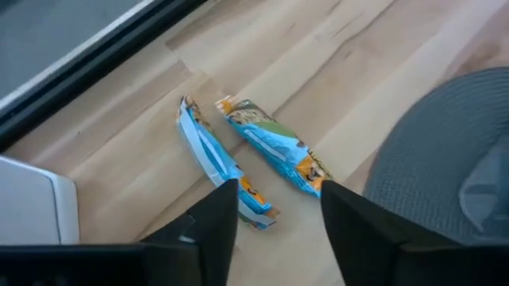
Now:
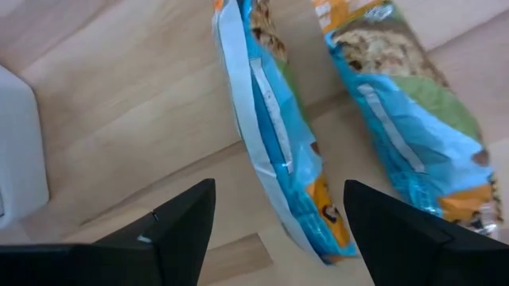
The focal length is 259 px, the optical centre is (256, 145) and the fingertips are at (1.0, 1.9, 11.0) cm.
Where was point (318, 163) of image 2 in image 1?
[241, 172]
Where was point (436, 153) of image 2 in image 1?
[283, 148]
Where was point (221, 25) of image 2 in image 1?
[181, 121]
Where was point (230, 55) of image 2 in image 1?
[187, 130]
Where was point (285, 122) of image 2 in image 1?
[217, 153]
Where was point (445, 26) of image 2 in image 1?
[274, 103]
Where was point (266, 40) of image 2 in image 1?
[201, 122]
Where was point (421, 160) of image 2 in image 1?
[281, 154]
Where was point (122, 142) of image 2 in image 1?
[133, 197]
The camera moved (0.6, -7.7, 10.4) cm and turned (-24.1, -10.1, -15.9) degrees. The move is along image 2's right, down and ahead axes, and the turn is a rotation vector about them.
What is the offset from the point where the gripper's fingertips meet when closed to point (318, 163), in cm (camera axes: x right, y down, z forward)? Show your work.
Same point in image 1: (241, 172)
Lens distortion: small
With the camera's turn undone = (241, 172) rotated by (24.1, 10.1, 15.9) degrees = (296, 62)
Shift in y = 62 - 163 = -101 px
Pixels from centre = 62 - 145 = -83 px
Depth = (focal length * move down - pixels from centre * move ahead) / shift = (259 * (-7.7) - (-83) * 10.4) / (-101) = (-1994.3 - (-863.2)) / (-101) = -1131.1 / (-101) = 11.2 cm
Right of the camera = (x - centre x) * depth / focal length = (318 - 256) * 11.2 / 259 = 2.7 cm
Down from the camera = (y - centre y) * depth / focal length = (163 - 145) * 11.2 / 259 = 0.8 cm
Offset = (right, down, depth) - fingertips = (2.7, 0.8, 11.2) - (1.0, 1.9, 11.0) = (1.7, -1.1, 0.2) cm
Between the fingers? maybe
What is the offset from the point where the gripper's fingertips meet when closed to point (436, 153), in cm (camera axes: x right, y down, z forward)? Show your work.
Same point in image 1: (283, 148)
Lens distortion: small
With the camera's turn undone = (283, 148) rotated by (24.1, 10.1, 15.9) degrees = (349, 48)
Shift in y = 48 - 153 = -105 px
Pixels from centre = 48 - 145 = -97 px
Depth = (focal length * move down - pixels from centre * move ahead) / shift = (259 * (-7.7) - (-97) * 10.4) / (-105) = (-1994.3 - (-1008.8)) / (-105) = -985.5 / (-105) = 9.4 cm
Right of the camera = (x - centre x) * depth / focal length = (436 - 256) * 9.4 / 259 = 6.5 cm
Down from the camera = (y - centre y) * depth / focal length = (153 - 145) * 9.4 / 259 = 0.3 cm
Offset = (right, down, depth) - fingertips = (6.5, 0.3, 9.4) - (1.0, 1.9, 11.0) = (5.5, -1.6, -1.6) cm
Between the fingers? no
